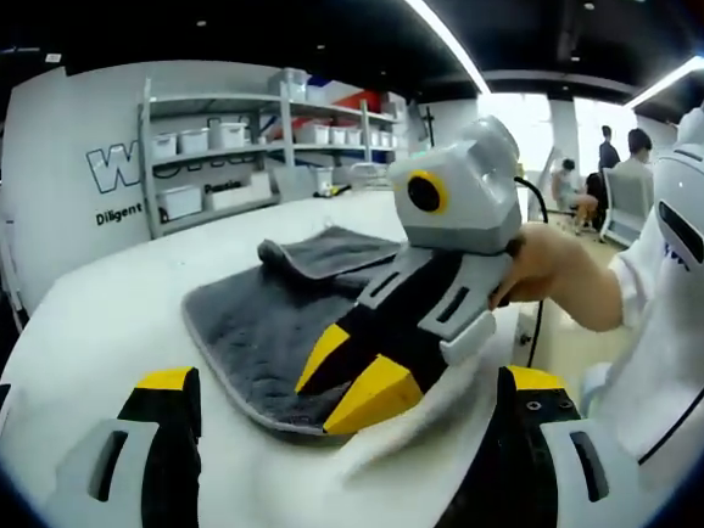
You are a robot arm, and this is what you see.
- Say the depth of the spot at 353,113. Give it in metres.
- About 3.313 metres.
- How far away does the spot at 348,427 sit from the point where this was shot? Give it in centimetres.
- 10.5 centimetres.
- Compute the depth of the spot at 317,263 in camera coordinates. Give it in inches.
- About 13.2 inches.
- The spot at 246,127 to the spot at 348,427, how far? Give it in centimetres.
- It's about 338.2 centimetres.
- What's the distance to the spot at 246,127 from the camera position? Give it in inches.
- Close to 105.5 inches.
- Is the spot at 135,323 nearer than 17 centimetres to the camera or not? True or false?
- False
